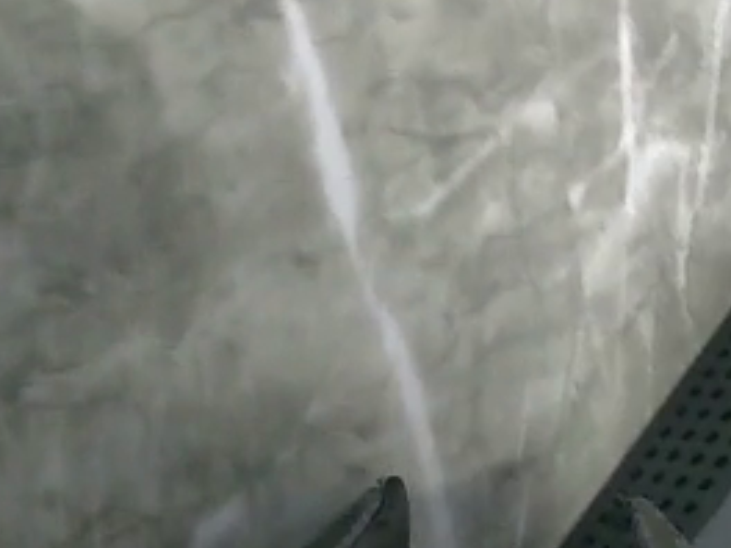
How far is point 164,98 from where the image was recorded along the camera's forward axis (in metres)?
0.140

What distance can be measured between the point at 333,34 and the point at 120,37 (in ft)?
0.097

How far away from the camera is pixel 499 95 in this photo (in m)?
0.169

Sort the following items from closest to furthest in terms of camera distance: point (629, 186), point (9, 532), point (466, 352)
point (9, 532)
point (466, 352)
point (629, 186)

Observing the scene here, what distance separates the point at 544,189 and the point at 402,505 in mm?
58

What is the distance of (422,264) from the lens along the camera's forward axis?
159mm

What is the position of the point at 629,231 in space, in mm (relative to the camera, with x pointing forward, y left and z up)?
(183, -45, 7)

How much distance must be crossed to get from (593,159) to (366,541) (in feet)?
0.279

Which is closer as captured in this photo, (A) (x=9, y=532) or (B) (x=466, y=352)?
(A) (x=9, y=532)

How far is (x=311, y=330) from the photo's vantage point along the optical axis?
0.149 metres

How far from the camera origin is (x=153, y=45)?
0.458 feet

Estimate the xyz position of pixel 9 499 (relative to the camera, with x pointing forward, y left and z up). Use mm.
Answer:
(127, 39, -26)

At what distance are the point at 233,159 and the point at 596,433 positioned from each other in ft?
0.248

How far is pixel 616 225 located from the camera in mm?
181

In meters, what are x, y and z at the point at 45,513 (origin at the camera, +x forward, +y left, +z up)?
(0.129, 0.036, -0.028)

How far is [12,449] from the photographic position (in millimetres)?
128

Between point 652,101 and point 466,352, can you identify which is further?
point 652,101

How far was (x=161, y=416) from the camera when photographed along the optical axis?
0.137m

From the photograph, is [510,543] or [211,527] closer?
[211,527]

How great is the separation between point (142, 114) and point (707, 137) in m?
0.106

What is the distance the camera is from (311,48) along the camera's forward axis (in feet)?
0.496

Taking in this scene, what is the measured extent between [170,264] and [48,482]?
0.030m

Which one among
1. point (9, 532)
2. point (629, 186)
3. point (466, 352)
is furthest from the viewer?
point (629, 186)
